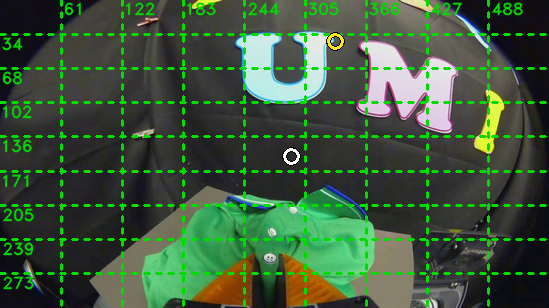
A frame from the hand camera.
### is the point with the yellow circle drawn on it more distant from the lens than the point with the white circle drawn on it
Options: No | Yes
No

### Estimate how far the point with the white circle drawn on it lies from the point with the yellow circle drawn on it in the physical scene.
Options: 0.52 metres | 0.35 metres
0.52 metres

